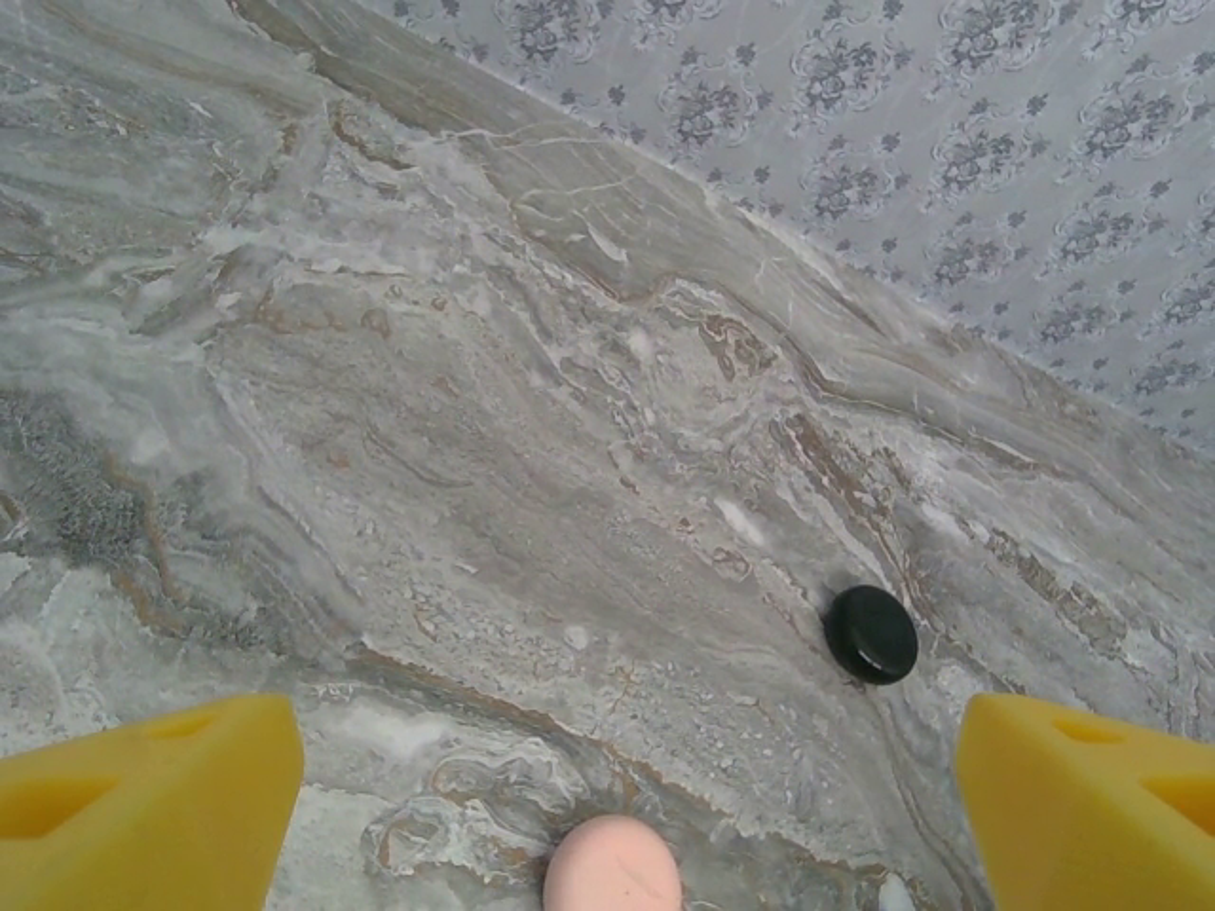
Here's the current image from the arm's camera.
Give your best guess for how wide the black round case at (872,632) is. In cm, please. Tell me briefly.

I'd put it at 5.0 centimeters.

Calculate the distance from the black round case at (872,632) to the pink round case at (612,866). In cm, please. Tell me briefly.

About 17.3 centimeters apart.

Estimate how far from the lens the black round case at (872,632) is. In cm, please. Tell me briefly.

About 35.9 centimeters from the camera.

